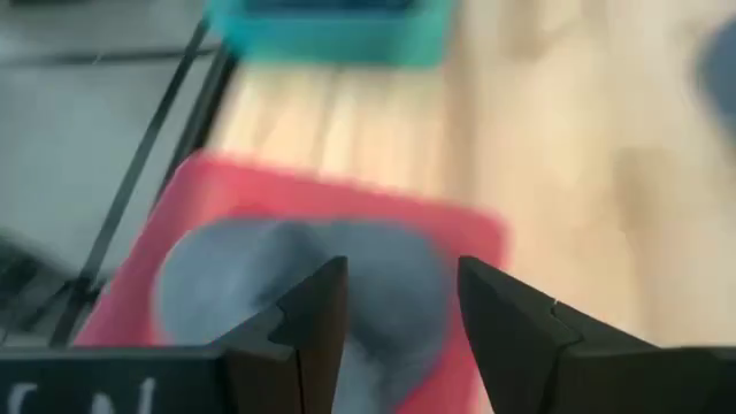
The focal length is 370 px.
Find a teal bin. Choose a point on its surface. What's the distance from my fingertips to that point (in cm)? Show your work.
Where the fingertips would meet: at (405, 275), depth ≈ 11.0 cm
Teal bin: at (374, 36), depth ≈ 36.2 cm
Forward = object depth - fingertip depth = 36.2 - 11.0 = 25.2 cm
Right of the fingertips ≈ -0.7 cm
Down from the fingertips ≈ -18.9 cm
Straight-line distance = √(forward² + right² + down²) = √(25.2² + (-0.7)² + (-18.9)²) = 31.5 cm
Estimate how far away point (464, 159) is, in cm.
32.7
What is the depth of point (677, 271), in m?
0.26
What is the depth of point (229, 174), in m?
0.31
